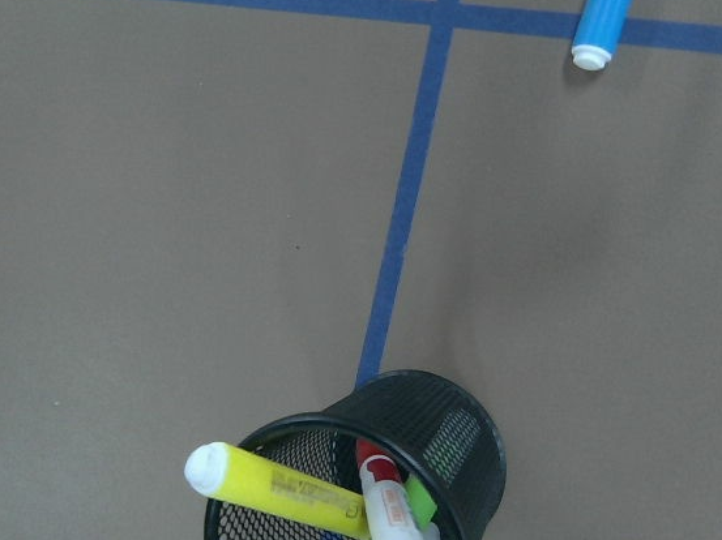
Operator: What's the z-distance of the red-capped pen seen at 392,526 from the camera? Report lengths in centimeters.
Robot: 17.0 centimeters, roughly.
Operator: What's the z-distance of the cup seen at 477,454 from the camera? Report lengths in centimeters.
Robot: 23.9 centimeters, roughly.
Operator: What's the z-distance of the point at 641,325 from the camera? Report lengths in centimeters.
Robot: 23.9 centimeters, roughly.
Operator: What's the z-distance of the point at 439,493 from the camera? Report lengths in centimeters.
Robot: 17.5 centimeters, roughly.
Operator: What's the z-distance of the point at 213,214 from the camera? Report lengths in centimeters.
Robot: 30.9 centimeters, roughly.
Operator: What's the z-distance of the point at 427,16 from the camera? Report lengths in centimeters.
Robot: 26.6 centimeters, roughly.
